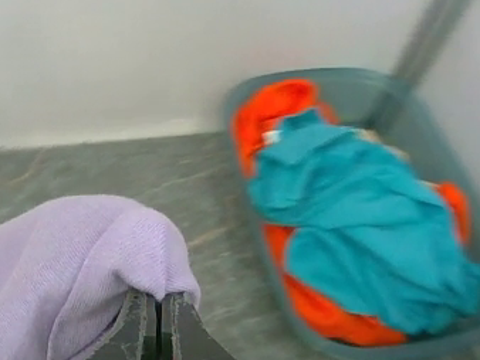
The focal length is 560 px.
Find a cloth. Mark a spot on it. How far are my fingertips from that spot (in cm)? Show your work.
Where the fingertips would meet: pixel (160, 296), depth ≈ 14.9 cm
Cloth: pixel (374, 243), depth ≈ 54.2 cm
Ahead = object depth - fingertip depth = 54.2 - 14.9 = 39.3 cm
Right of the fingertips ≈ 20.4 cm
Down from the fingertips ≈ 0.3 cm
Distance = √(ahead² + right² + down²) = √(39.3² + 20.4² + 0.3²) = 44.3 cm
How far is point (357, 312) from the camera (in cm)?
53.7
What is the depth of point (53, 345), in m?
0.152
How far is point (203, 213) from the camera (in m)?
0.651
